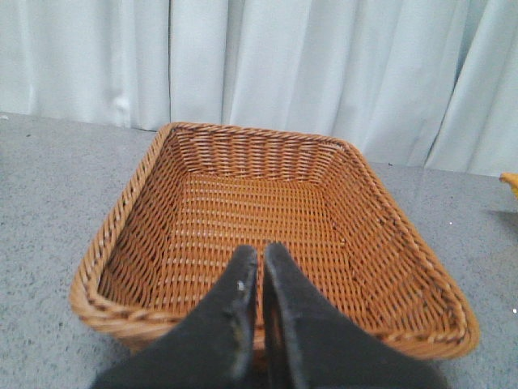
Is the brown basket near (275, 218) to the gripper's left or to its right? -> Right!
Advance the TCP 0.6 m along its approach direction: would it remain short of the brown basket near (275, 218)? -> no
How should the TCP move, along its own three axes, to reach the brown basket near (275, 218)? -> Right by 0.021 m, down by 0.117 m, forward by 0.286 m
